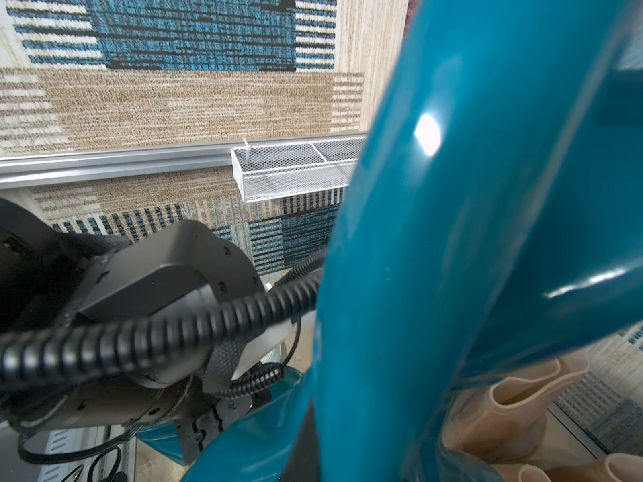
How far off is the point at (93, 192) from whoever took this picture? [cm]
Its depth is about 44 centimeters.
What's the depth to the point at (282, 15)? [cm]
Roughly 41 centimeters.
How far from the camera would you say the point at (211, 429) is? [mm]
Looks like 217 millimeters.
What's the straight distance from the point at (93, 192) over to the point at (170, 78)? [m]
Roughly 0.20 meters.
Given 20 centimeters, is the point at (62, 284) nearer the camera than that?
Yes.
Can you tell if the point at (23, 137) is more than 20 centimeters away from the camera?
Yes.
